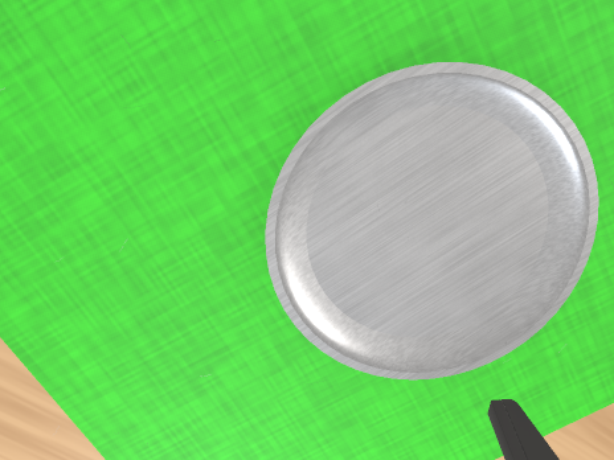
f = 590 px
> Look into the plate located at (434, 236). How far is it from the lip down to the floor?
around 9 mm
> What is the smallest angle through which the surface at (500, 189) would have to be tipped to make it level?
around 0 degrees
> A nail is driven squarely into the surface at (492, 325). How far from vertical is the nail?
around 21 degrees
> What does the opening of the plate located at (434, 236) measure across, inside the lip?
around 143 mm
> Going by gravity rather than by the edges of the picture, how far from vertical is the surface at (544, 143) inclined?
around 69 degrees
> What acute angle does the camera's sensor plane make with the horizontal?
around 21 degrees
